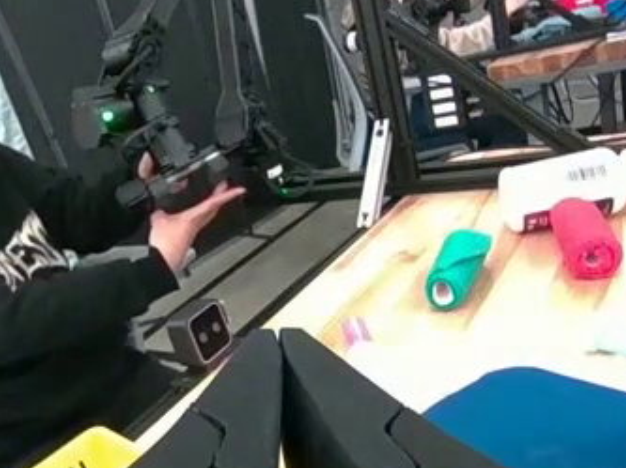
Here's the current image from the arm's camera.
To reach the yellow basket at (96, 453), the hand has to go left.
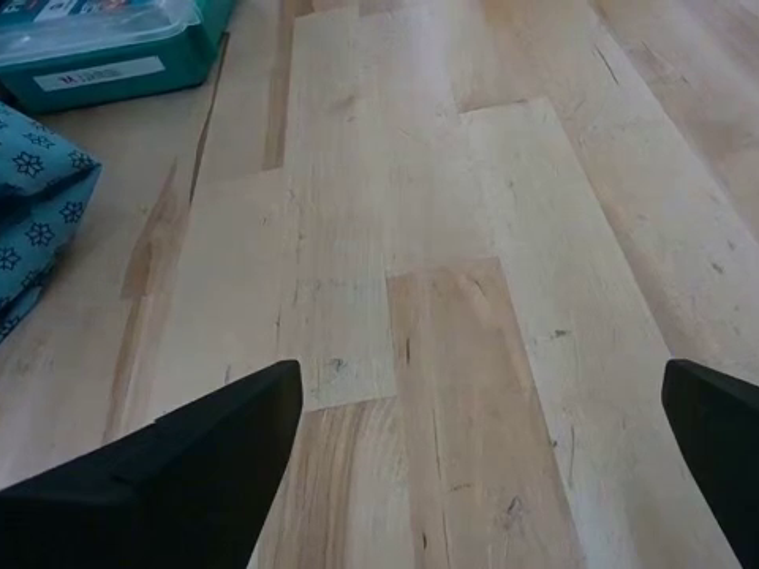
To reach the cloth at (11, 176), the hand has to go left.
